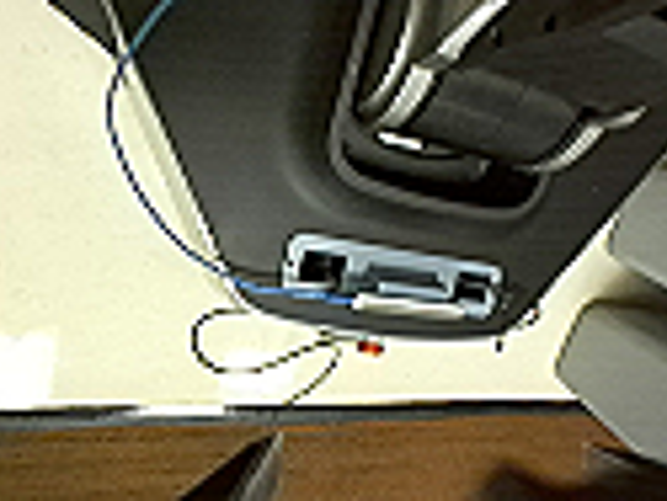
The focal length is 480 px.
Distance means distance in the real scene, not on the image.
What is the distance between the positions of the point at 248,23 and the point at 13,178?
1.519 feet

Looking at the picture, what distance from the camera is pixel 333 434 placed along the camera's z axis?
36.99 inches

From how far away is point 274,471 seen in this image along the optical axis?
0.387ft

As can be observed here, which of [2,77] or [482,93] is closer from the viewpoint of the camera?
[482,93]

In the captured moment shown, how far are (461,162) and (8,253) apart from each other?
24.22 inches

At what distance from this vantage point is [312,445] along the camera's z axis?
3.066ft

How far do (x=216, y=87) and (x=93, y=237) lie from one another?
42.9cm

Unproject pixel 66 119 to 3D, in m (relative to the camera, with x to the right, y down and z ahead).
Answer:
(-0.343, -0.169, 0.633)

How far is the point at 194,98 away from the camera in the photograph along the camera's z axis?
1.192ft

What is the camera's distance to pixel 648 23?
0.21m

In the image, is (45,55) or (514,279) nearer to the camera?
(514,279)

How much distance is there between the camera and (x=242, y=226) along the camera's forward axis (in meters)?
0.39

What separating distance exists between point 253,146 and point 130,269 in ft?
1.42

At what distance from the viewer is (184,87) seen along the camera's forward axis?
360 millimetres

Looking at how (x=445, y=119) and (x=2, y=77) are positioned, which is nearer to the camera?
(x=445, y=119)

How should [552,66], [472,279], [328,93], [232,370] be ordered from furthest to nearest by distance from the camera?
[232,370] → [472,279] → [328,93] → [552,66]

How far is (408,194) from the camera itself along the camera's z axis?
39.0 cm

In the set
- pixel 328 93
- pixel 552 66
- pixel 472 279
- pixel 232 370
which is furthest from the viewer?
pixel 232 370

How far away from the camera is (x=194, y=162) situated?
37.3 centimetres

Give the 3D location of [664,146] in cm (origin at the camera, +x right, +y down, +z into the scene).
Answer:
(35.7, -11.2, 51.2)

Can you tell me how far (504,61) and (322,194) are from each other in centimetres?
16.6

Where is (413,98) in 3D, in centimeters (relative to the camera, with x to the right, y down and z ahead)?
(5.4, -10.3, 32.6)

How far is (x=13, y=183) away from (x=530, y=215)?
0.64 m
